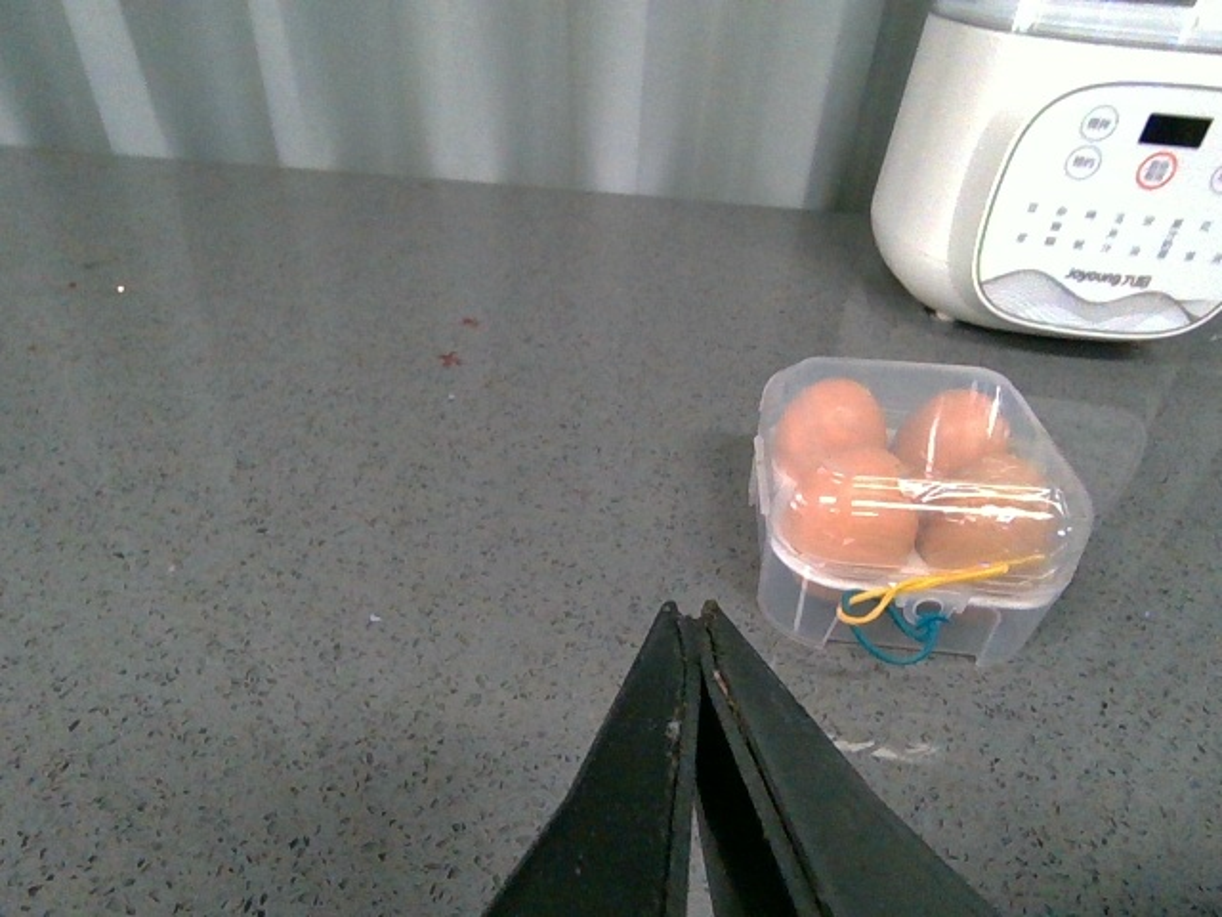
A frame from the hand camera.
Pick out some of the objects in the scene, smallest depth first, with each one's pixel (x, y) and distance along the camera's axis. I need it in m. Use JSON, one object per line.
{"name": "yellow rubber band", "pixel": [883, 597], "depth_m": 0.232}
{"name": "clear plastic container", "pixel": [905, 511], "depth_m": 0.234}
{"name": "blue rubber band", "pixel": [927, 629], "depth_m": 0.239}

